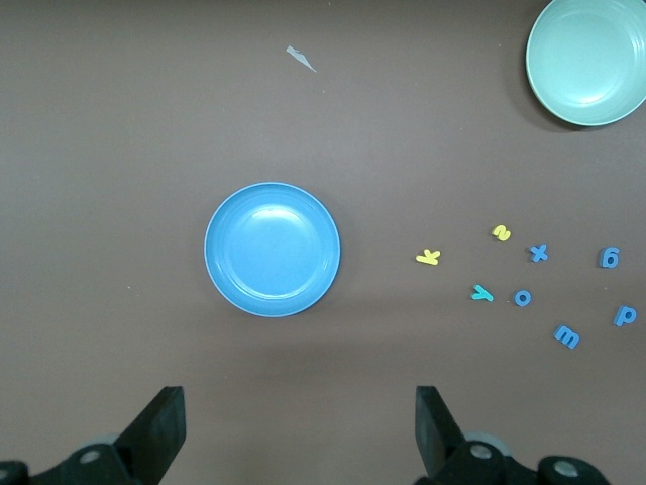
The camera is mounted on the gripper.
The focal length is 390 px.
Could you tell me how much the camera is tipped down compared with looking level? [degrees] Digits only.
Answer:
86
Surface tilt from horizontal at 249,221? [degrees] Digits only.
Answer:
4
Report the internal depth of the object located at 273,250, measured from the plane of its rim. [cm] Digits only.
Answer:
1.7
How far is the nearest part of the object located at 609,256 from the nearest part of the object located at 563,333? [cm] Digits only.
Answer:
10.7
